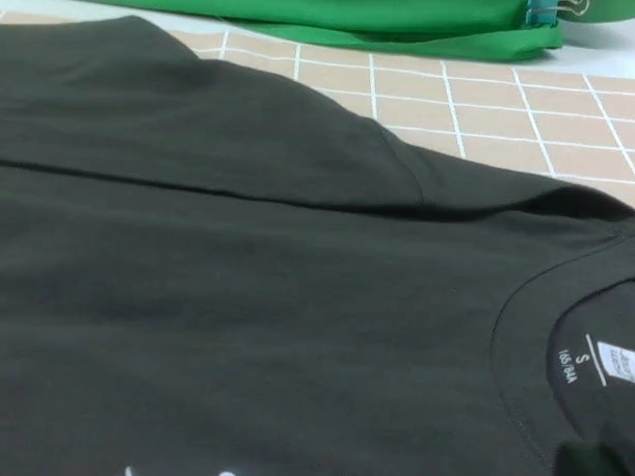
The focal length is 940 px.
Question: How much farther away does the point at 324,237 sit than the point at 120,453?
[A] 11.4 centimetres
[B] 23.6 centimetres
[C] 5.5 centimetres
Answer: A

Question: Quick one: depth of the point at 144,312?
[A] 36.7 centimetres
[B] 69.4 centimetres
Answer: A

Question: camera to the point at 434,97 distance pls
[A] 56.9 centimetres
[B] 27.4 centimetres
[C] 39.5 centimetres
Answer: A

